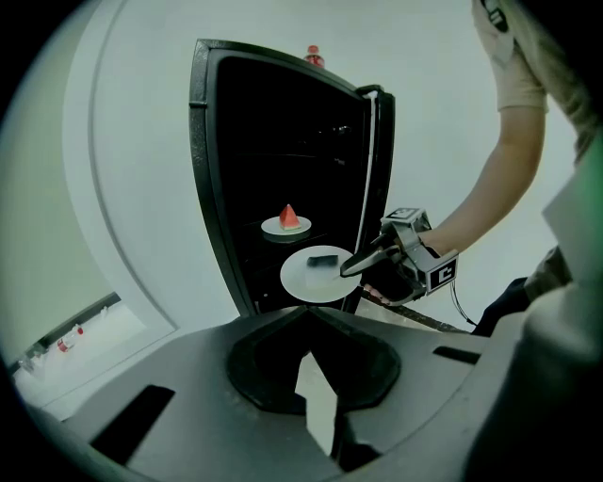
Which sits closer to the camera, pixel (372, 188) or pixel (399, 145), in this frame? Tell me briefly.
Should be pixel (372, 188).

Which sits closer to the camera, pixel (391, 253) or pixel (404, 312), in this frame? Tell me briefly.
Should be pixel (391, 253).

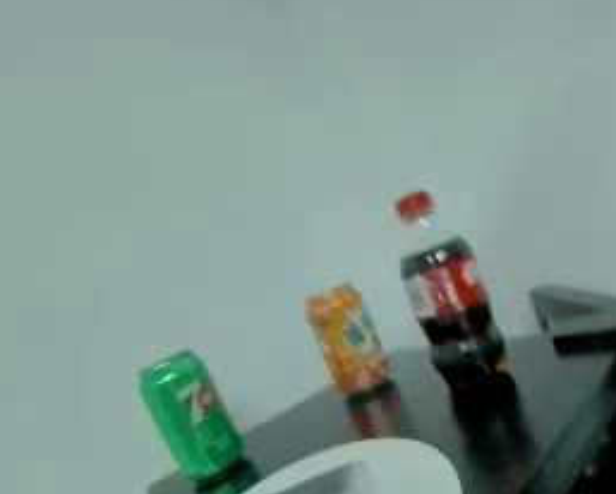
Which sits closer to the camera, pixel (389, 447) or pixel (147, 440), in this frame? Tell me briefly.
Should be pixel (389, 447).

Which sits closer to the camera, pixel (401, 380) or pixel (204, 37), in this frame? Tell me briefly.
Should be pixel (401, 380).

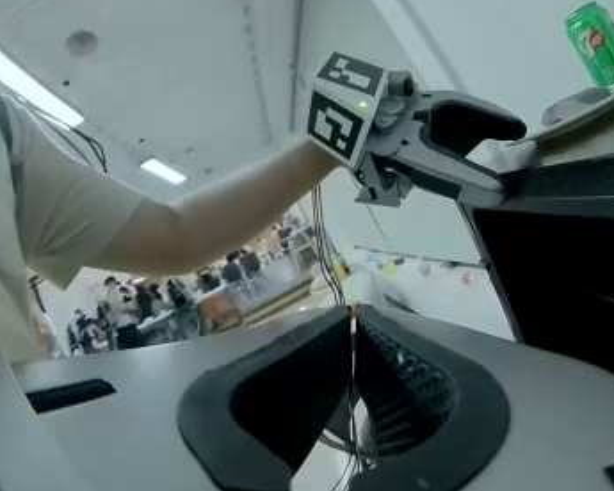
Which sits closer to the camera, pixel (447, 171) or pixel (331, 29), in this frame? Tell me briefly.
Should be pixel (447, 171).

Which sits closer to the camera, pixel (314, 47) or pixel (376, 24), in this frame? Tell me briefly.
Should be pixel (376, 24).

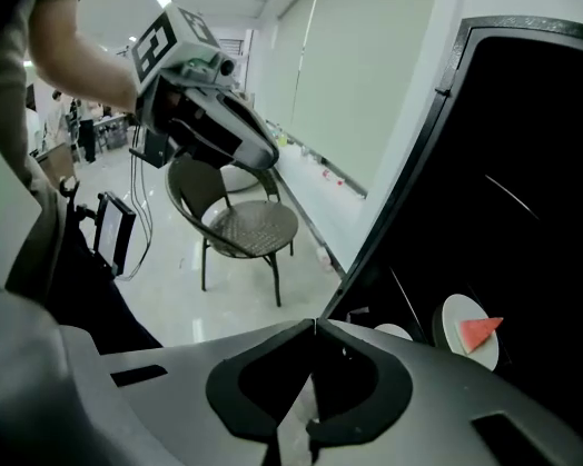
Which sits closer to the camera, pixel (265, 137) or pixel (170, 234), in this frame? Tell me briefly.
Should be pixel (265, 137).

